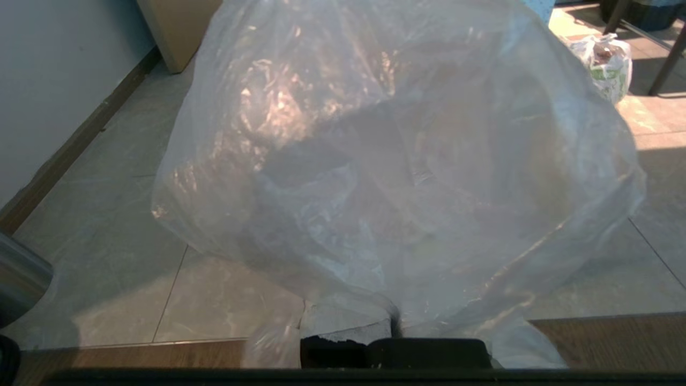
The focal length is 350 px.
How far is pixel 190,320 from where the picture was taken?
[1] 0.38 metres [2] 1.19 metres [3] 0.81 metres [4] 0.55 metres
Answer: [3]
Would you say pixel 132,69 or pixel 666,74 is farther from the camera?
[1] pixel 132,69 [2] pixel 666,74
Answer: [1]
Determine whether pixel 665,86 or pixel 237,339 is closer to the camera.
[1] pixel 237,339 [2] pixel 665,86
Answer: [1]
Distance from camera to pixel 112,230: does it exceed 2 metres?
[1] Yes [2] No
Answer: [2]
Guess how far pixel 56,124 is from the lens.
[1] 0.65 metres [2] 1.25 metres [3] 0.18 metres [4] 0.34 metres
Answer: [2]
what is distance between pixel 112,230 and pixel 237,339
[1] 0.57 metres [2] 0.32 metres [3] 0.18 metres
Answer: [1]
